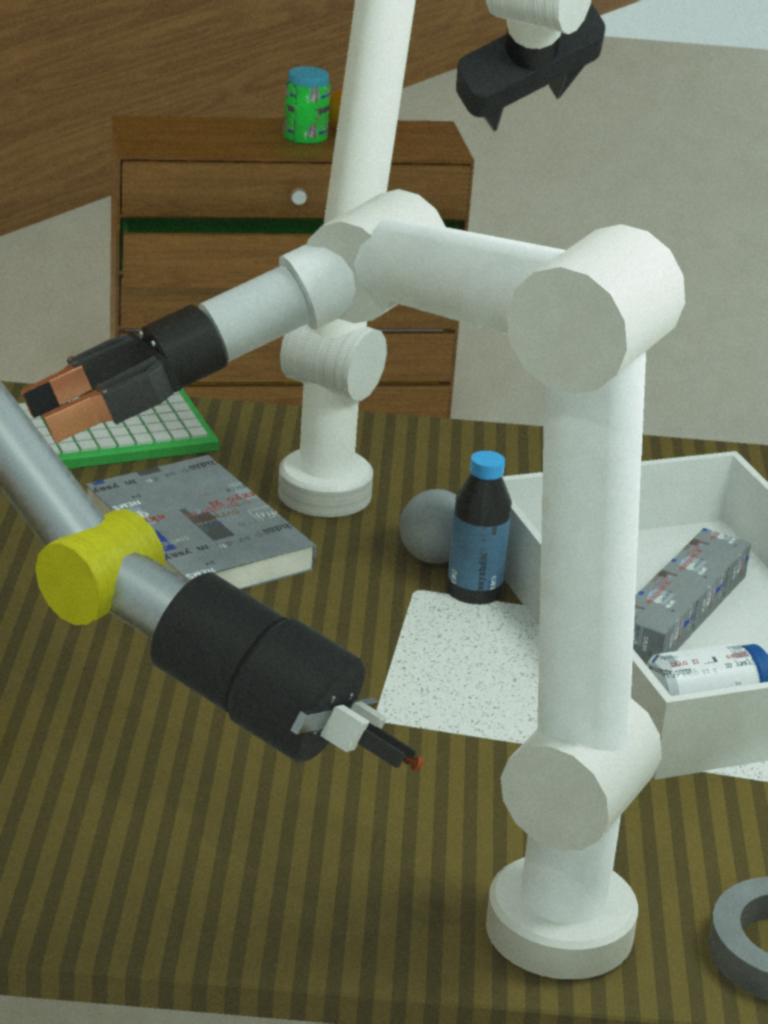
Prompt: how far away is the ball at pixel (429, 525) from the camera in this shot
In meters, please. Answer in a sentence.
Response: From the viewpoint of this photo, the ball at pixel (429, 525) is 2.00 m away.

Prompt: Using depth, how far is the book at pixel (209, 522) from the bottle at pixel (480, 532)? In meters, please. Answer in a sentence.
Response: As the crow flies, the book at pixel (209, 522) to the bottle at pixel (480, 532) is 0.26 m.

Prompt: What depth does the camera see the spot at pixel (215, 680) at? In meters, please. Answer in a sentence.
Response: From the viewpoint of this photo, the spot at pixel (215, 680) is 1.44 m away.

Prompt: Work out how far the box at pixel (687, 592) is from the camera's viewpoint. In meters, please. Use a full sentence.
Response: The camera's distance to the box at pixel (687, 592) comes out to 1.95 m.

Prompt: What's the z-distance of the spot at pixel (503, 544) from the camera? In meters, please. Answer in a sentence.
Response: From the look of it, the spot at pixel (503, 544) is 1.96 m from the camera.

